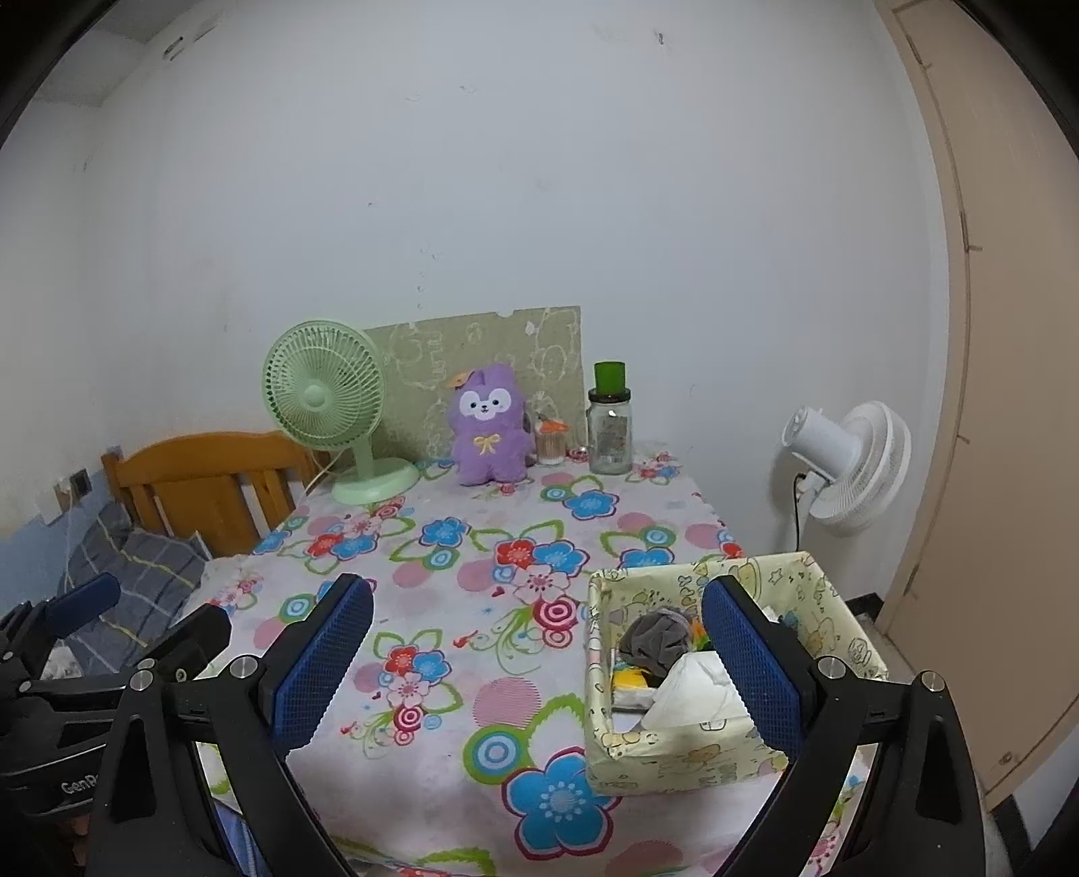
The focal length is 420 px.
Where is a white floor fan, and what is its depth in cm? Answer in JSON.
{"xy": [850, 465], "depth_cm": 63.6}
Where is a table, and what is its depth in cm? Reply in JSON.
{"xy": [471, 540], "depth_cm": 55.3}
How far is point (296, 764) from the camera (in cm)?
23.3
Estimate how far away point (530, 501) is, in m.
0.64
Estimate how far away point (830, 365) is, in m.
0.76
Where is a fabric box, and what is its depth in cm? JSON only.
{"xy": [674, 749], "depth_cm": 17.1}
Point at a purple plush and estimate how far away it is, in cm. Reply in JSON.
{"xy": [486, 424], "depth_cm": 70.1}
